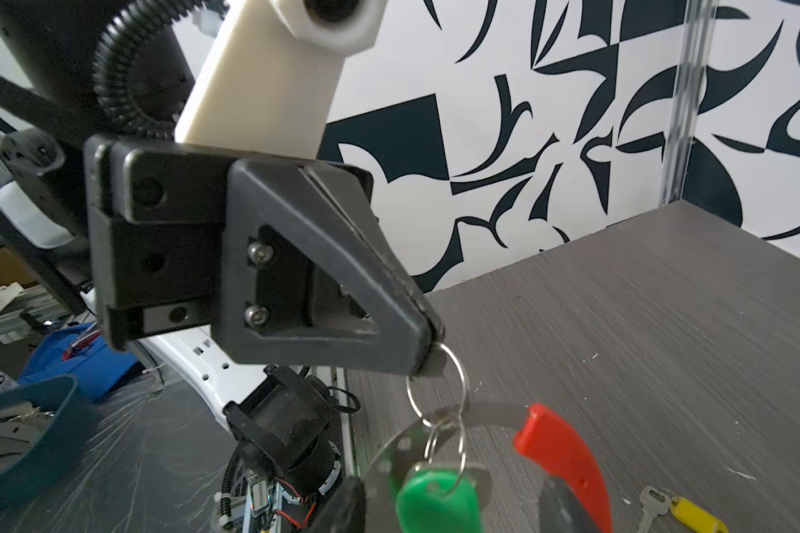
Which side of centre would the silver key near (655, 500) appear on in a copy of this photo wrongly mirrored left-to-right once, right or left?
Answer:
Left
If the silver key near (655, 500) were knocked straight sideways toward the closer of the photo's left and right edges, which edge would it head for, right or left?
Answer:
Right
